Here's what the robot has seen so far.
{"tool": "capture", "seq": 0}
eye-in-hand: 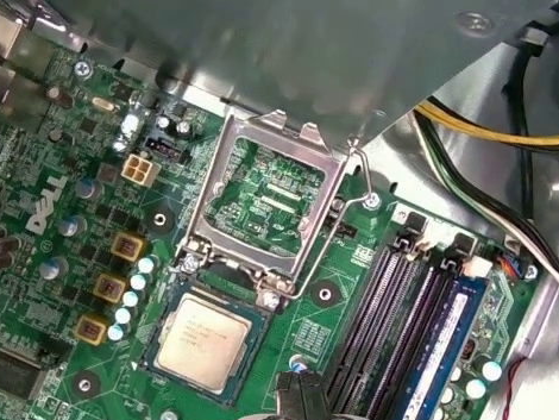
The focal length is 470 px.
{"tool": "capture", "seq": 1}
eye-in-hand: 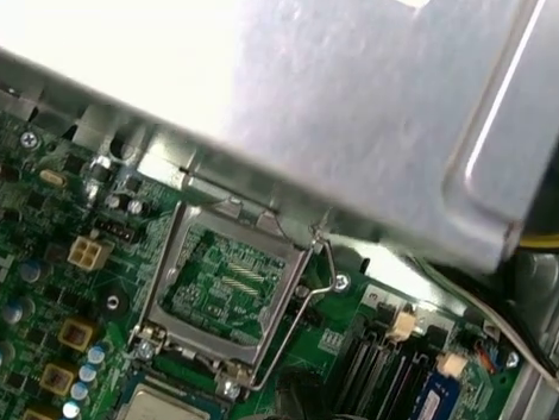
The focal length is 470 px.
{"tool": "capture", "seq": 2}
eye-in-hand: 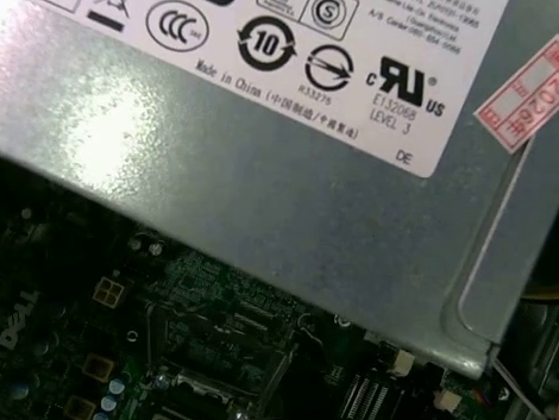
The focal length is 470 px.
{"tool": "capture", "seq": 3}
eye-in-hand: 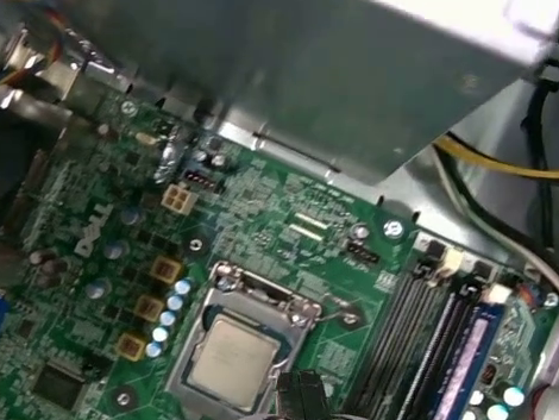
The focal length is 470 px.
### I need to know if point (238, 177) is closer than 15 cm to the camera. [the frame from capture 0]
No.

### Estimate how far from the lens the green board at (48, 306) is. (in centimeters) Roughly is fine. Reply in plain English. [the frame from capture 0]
It's about 19 cm away.

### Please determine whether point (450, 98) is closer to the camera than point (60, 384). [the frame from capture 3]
Yes.

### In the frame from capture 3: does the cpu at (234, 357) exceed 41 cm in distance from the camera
No.

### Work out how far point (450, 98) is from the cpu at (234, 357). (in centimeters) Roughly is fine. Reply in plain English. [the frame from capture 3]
Just about 15 cm.

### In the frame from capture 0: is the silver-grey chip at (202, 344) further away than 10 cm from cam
Yes.

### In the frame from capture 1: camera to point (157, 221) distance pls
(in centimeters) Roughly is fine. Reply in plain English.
18 cm or so.

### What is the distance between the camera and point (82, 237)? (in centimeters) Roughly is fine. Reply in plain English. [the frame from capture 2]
20 cm.

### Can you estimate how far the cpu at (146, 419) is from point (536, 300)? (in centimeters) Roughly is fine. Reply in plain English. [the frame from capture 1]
Best guess: 16 cm.

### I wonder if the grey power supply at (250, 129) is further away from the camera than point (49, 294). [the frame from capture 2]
No.

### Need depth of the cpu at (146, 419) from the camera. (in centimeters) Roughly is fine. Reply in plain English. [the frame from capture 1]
17 cm from the camera.

